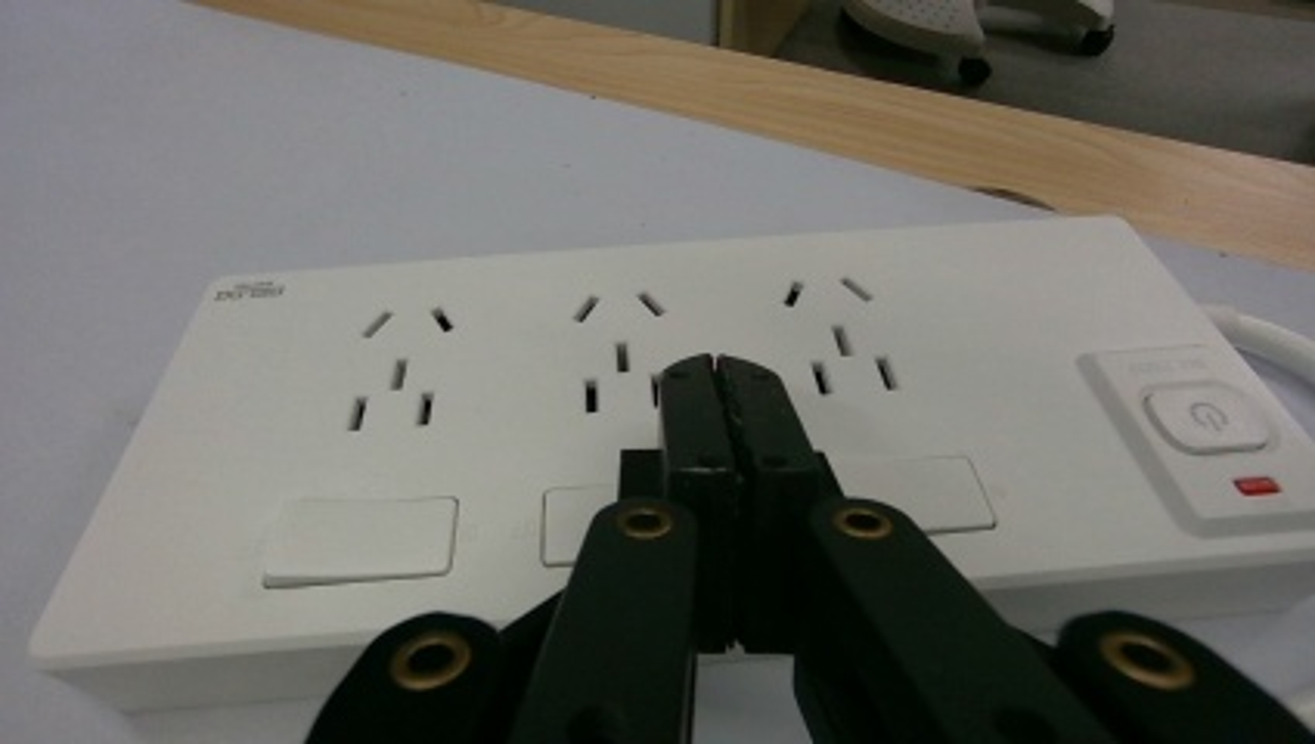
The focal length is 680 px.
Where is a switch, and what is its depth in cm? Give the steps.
Pixel: (1208, 420)
Opposite edges: (1153, 423), (1258, 413)
Apparent size = √((1258 - 1153)² + (423 - 413)²) = 105 px
Actual size ≈ 1.9 cm
Depth = focal length · actual size / apparent size = 680 · 1.9 / 105 = 12.3 cm
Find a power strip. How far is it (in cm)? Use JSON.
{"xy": [398, 410], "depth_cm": 12.7}
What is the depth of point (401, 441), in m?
0.12
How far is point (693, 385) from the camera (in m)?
0.10
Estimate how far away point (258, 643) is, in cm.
10.0
